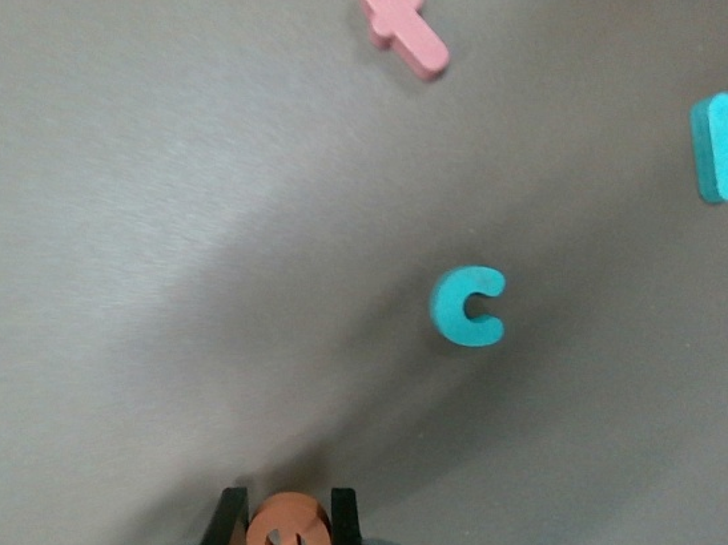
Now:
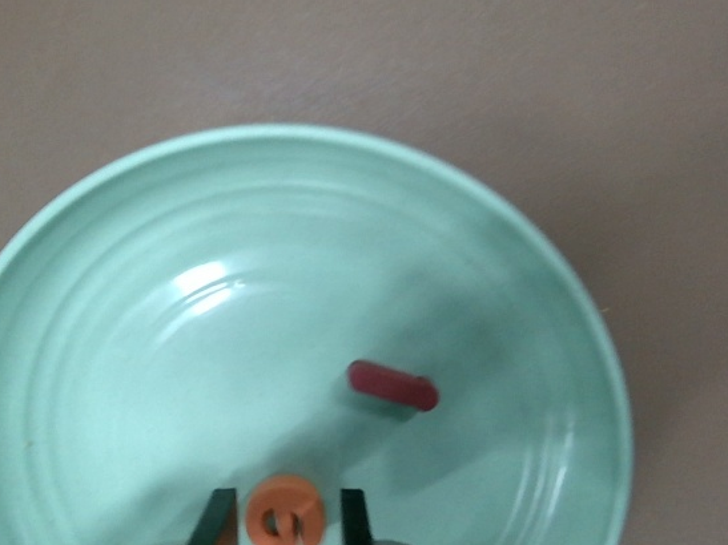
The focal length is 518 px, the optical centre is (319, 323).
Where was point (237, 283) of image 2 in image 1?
out of view
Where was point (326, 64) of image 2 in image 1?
out of view
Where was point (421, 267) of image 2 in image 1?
out of view
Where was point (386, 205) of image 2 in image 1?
out of view
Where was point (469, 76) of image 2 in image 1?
out of view
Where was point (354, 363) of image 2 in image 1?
out of view
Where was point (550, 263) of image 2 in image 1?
out of view
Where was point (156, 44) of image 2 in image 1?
out of view
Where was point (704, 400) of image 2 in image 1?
out of view
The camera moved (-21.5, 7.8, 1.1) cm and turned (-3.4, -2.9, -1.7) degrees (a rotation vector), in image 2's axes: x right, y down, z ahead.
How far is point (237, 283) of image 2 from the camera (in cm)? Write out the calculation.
Match in image 1: out of view, so can't triangulate
Depth by eye: about 15.6 cm
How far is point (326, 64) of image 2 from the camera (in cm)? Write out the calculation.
Match in image 1: out of view, so can't triangulate
Depth by eye: about 15.0 cm
